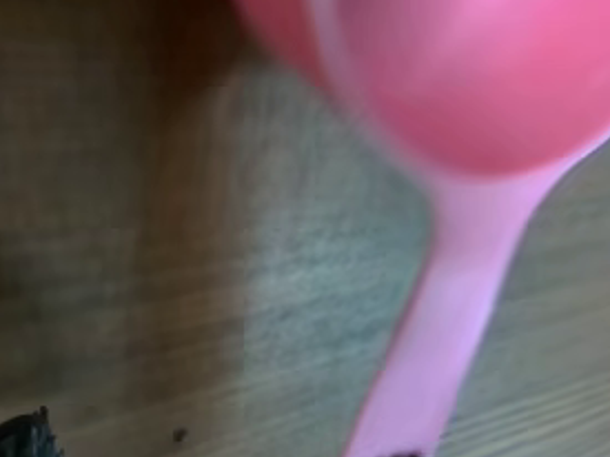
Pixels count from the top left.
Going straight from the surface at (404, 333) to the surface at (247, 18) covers 5 cm.
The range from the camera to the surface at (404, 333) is 10 cm.
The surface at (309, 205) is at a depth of 12 cm.
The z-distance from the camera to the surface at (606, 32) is 10 cm.
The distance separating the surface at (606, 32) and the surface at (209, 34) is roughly 6 cm.
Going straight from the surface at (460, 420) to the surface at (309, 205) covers 10 cm.
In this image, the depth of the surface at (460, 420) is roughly 19 cm.
